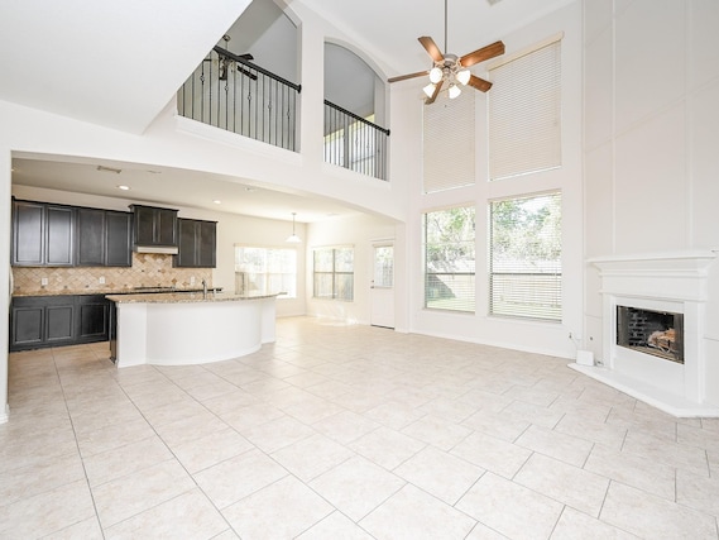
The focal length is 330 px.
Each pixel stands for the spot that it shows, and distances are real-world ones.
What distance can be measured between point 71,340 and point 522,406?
23.2 ft

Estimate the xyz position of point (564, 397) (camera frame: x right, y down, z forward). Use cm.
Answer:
(210, 131, 326)

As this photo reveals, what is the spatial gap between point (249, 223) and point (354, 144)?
3486 millimetres

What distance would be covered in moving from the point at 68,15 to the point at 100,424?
9.53 feet

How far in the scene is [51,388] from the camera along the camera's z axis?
373 centimetres

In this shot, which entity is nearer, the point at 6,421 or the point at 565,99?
the point at 6,421

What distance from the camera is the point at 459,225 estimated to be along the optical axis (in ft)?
20.4

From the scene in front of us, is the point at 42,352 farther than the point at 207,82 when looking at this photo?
No

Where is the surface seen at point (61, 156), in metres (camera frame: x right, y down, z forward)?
(-2.73, -1.05, 3.14)

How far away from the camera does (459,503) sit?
179 cm

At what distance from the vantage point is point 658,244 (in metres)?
3.40

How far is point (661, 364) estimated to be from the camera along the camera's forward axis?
3.38 metres

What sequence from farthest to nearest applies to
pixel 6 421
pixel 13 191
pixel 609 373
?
pixel 13 191
pixel 609 373
pixel 6 421

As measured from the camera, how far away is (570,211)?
15.4 ft

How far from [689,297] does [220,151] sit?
209 inches

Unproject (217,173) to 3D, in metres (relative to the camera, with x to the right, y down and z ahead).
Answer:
(-1.71, -1.17, 4.08)

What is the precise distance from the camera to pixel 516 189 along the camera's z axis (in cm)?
527

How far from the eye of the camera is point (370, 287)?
8097 millimetres

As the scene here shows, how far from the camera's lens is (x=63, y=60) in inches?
86.5

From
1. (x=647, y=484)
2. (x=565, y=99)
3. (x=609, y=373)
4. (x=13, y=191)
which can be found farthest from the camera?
(x=13, y=191)

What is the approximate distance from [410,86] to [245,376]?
6224 millimetres

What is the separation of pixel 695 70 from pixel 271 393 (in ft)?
17.5
